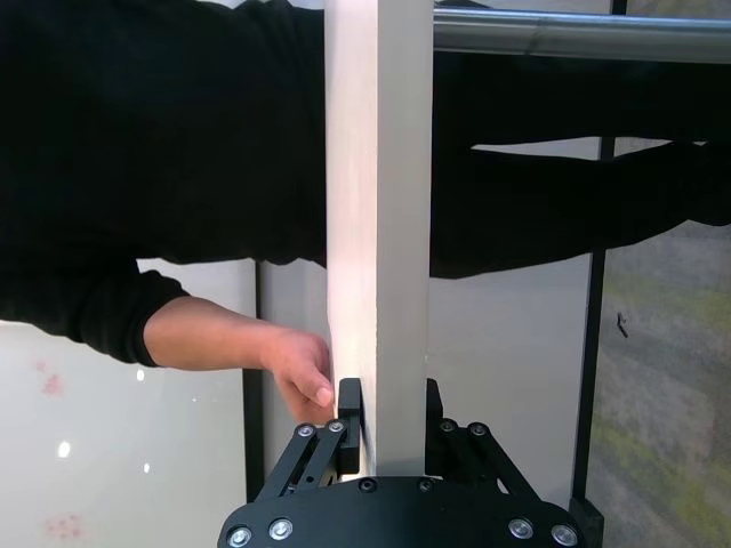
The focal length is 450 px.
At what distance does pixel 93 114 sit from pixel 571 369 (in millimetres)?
1368

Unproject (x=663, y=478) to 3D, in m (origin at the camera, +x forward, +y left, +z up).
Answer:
(1.081, -0.737, -0.488)

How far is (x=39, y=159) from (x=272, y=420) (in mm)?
966

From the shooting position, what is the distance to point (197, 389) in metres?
1.238

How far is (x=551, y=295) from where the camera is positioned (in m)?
1.320

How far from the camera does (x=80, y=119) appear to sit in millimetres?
472

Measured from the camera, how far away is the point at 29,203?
487 millimetres

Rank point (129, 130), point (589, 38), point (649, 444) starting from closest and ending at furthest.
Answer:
point (589, 38)
point (129, 130)
point (649, 444)

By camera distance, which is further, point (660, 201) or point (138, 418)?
point (138, 418)

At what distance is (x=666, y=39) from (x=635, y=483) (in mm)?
1234

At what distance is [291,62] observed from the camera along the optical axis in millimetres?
541

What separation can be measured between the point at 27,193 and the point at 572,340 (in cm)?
135.8

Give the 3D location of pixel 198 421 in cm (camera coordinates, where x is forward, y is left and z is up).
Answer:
(125.2, 45.5, -40.2)

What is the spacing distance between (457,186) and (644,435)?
0.936 meters

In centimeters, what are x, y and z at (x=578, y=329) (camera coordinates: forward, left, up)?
(134.9, -66.0, -15.4)

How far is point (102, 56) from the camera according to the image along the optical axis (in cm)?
46.6

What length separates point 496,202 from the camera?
66.6cm

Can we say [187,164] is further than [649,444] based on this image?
No

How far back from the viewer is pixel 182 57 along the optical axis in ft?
1.611

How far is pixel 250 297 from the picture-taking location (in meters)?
1.205

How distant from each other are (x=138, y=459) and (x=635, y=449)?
1355 mm

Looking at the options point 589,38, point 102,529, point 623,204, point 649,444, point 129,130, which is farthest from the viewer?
point 102,529

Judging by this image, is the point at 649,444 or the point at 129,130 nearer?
the point at 129,130
